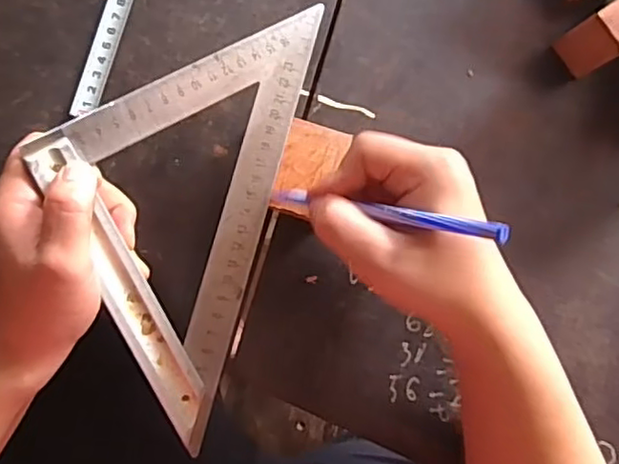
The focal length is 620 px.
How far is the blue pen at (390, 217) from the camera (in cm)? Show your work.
Edges: (272, 194), (509, 236)
True span parallel to the image plane ≈ 12.2 cm
Span in the image = √((509 − 272)² + (236 − 194)²) = 241 px
Depth = focal length × true span / span in the image = 620 × 12.2 / 241 = 31.4 cm
